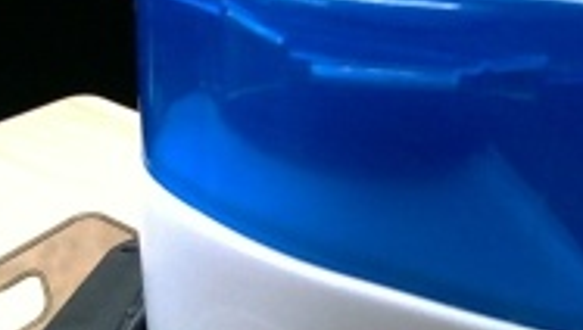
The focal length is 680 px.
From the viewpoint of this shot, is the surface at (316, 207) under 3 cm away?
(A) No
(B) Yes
A

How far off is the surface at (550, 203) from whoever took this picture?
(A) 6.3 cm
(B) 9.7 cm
A

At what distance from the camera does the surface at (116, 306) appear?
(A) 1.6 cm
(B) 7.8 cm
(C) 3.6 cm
B

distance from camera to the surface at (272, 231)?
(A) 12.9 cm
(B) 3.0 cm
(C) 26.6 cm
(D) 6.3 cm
D

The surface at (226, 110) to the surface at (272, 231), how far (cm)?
1.2 cm

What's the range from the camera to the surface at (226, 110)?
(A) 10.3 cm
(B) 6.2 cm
B

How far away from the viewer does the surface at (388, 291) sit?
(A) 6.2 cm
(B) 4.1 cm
A

